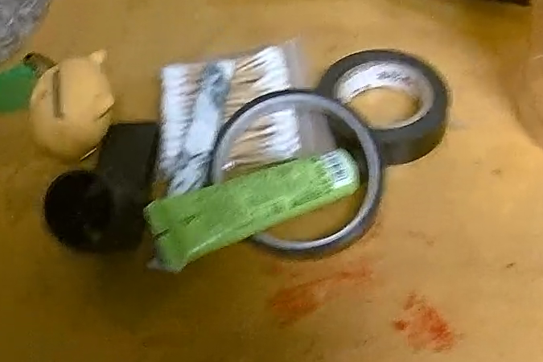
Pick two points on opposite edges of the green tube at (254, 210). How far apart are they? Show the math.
Physical size ≈ 2.8 cm
Edge pixels: (243, 175), (261, 232)
Size in the image = sqrt((261 - 243)^2 + (232 - 175)^2) = 60 px
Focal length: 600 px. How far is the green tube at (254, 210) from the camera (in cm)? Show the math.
Depth = focal length * physical size / size in the image = 600 * 2.8 / 60 = 28.0 cm
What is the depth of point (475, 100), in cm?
29.7
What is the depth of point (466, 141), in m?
0.285
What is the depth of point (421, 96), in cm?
30.0
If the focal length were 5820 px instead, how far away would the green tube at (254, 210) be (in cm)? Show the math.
Depth = focal length * physical size / size in the image = 5820 * 2.8 / 60 = 271.6 cm
